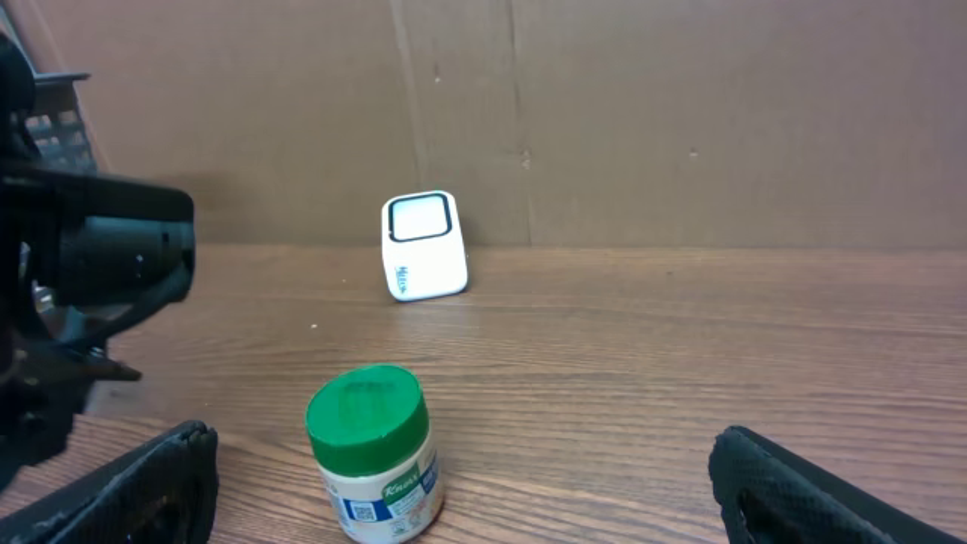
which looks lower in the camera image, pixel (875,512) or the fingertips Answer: pixel (875,512)
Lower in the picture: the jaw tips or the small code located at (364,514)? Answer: the small code located at (364,514)
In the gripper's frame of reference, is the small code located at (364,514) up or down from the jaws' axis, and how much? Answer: down by 15.5 centimetres
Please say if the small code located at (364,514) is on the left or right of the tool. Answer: left
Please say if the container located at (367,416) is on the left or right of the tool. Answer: left
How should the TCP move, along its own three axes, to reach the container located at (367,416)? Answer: left by 6.0 centimetres; down by 10.9 centimetres; forward by 13.3 centimetres
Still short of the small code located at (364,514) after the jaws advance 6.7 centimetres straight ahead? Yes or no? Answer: yes
